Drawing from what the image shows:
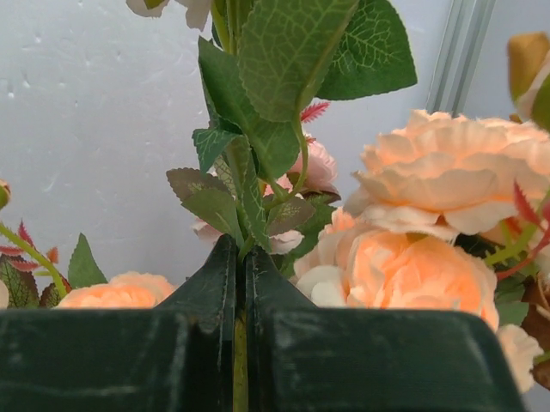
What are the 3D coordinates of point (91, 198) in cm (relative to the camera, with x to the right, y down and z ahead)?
(-17.6, -0.7, 34.4)

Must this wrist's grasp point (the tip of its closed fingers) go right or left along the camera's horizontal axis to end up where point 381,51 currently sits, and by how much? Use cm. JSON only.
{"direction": "right", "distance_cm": 4.2}

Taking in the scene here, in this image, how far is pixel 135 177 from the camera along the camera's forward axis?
1.168 feet

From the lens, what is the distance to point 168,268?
0.402 metres

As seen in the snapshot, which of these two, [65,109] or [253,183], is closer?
[253,183]

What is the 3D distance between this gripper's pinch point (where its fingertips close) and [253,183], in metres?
0.044

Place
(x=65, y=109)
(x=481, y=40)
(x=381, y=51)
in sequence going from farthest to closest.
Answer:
(x=481, y=40)
(x=65, y=109)
(x=381, y=51)

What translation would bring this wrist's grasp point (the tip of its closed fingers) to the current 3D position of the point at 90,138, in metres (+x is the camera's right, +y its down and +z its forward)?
(-0.155, -0.079, 0.179)

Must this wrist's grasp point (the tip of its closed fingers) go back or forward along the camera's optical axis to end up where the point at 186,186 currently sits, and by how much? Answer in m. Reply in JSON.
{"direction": "back", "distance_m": 0.022}

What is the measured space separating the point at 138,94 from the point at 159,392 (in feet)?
1.138

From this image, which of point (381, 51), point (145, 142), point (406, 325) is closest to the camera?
point (406, 325)

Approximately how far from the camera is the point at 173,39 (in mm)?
332

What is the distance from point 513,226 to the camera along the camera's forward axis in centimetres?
11.3

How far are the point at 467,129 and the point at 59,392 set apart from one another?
0.121 m

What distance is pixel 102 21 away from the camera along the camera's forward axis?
1.001ft

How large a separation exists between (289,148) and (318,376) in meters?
0.088

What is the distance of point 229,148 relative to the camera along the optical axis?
0.107m

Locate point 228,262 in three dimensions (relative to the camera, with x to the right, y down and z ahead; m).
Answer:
(-0.015, 0.017, 0.113)

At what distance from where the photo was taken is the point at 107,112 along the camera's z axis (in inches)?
12.92

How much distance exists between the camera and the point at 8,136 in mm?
300

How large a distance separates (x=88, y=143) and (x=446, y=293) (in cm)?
32.3

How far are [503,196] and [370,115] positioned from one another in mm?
358

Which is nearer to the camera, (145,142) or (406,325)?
(406,325)

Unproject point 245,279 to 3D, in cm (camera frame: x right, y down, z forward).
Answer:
(-0.9, 2.1, 10.4)

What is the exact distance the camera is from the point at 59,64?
301 millimetres

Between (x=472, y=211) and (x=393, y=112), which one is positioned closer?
(x=472, y=211)

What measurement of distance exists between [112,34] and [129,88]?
0.046m
